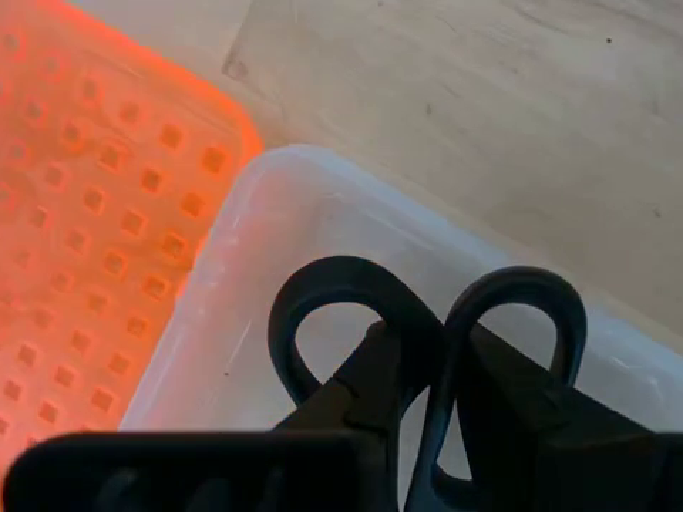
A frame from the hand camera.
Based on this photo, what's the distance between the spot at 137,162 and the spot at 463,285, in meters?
0.115 meters
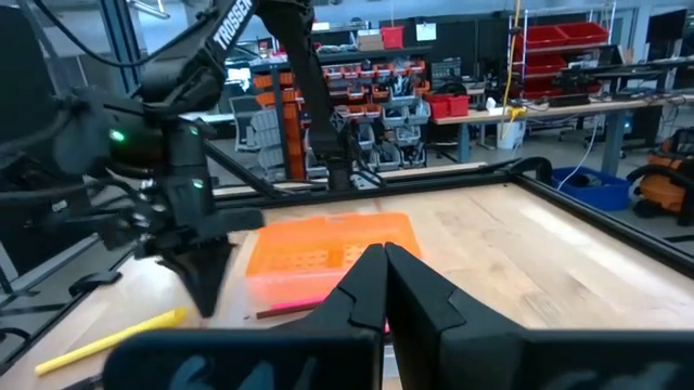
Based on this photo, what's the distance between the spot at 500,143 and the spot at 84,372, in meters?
3.771 meters
